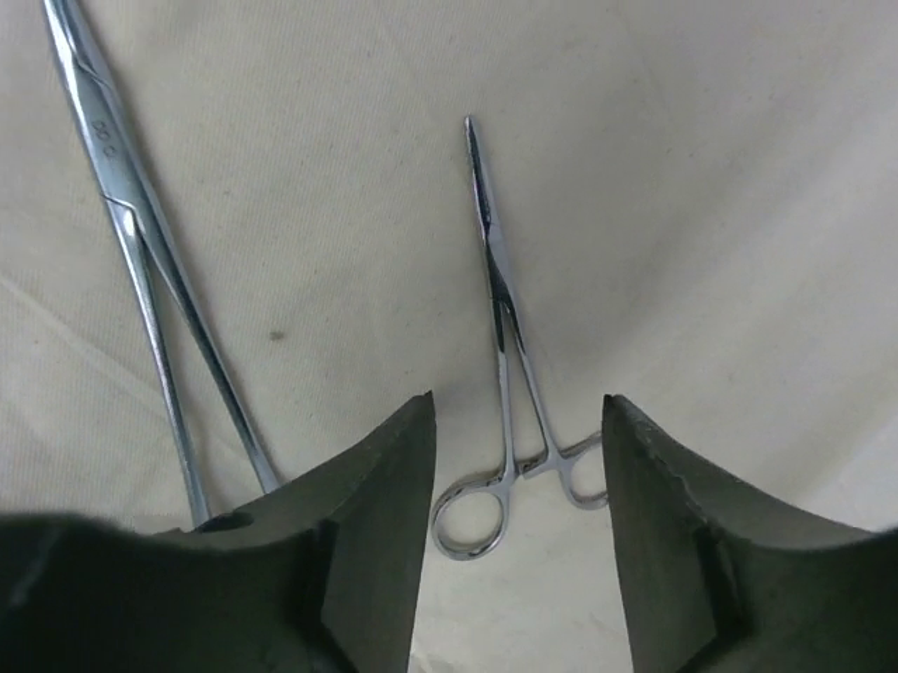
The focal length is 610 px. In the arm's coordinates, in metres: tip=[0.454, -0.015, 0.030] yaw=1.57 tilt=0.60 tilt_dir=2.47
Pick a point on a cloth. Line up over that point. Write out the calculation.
Cloth: at (801, 174)
Where the gripper would land: (494, 376)
Offset right in the image ≈ 0.095 m
Offset up in the image ≈ 0.048 m
Image right, in the arm's axes = (cos(yaw), sin(yaw)) = (cos(1.57), sin(1.57)) = (0.001, 1.000)
Image up, in the arm's axes = (-sin(yaw), cos(yaw)) = (-1.000, 0.001)
Move = offset right × image right + offset up × image up = 0.095 × (0.001, 1.000) + 0.048 × (-1.000, 0.001) = (-0.048, 0.095) m
Goal = tip + move = (0.454, -0.015) + (-0.048, 0.095) = (0.406, 0.080) m
Length of the move = √((-0.048)² + 0.095²) = 0.106 m
Already lined up (within 0.02 m)? 0.106 ≥ 0.02, so no
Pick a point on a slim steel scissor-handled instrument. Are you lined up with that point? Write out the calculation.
Slim steel scissor-handled instrument: at (132, 204)
Where the gripper would land: (494, 376)
Offset right in the image ≈ -0.073 m
Offset up in the image ≈ 0.053 m
Image right, in the arm's axes = (cos(yaw), sin(yaw)) = (cos(1.57), sin(1.57)) = (0.001, 1.000)
Image up, in the arm's axes = (-sin(yaw), cos(yaw)) = (-1.000, 0.001)
Move = offset right × image right + offset up × image up = -0.073 × (0.001, 1.000) + 0.053 × (-1.000, 0.001) = (-0.053, -0.073) m
Goal = tip + move = (0.454, -0.015) + (-0.053, -0.073) = (0.401, -0.088) m
Length of the move = √((-0.053)² + (-0.073)²) = 0.090 m
Lined up (within 0.02 m)? 0.090 ≥ 0.02, so no
